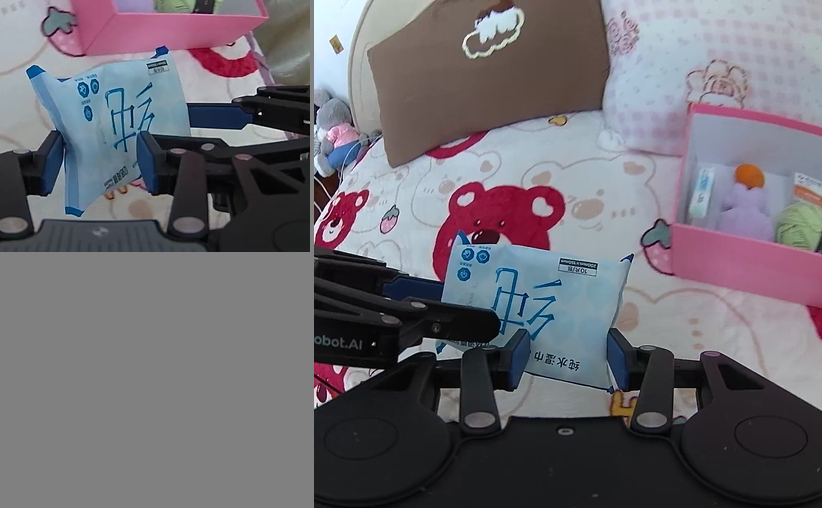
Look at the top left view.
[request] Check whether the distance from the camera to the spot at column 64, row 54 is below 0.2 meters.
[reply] No.
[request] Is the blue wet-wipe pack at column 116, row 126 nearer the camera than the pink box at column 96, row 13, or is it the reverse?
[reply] The blue wet-wipe pack.
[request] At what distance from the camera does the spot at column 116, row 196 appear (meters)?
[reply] Approx. 0.352 meters.
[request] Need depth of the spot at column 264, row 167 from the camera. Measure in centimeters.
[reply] Approx. 9.4 centimeters.
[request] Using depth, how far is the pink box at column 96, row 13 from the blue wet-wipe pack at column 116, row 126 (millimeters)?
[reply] Approx. 208 millimeters.
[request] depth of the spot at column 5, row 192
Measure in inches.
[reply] Approx. 2.9 inches.
